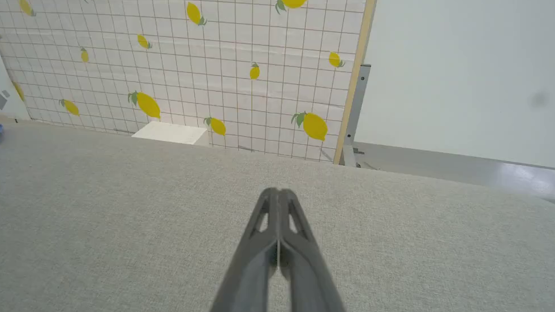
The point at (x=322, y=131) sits 912 millimetres from the camera.
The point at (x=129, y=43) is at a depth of 870 millimetres.
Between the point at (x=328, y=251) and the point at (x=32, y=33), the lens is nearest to the point at (x=328, y=251).
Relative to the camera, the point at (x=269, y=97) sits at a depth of 886 millimetres.
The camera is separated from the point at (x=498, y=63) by 900 millimetres.
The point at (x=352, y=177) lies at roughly 397 millimetres from the camera.
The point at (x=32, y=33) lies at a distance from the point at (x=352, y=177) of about 1159 millimetres.
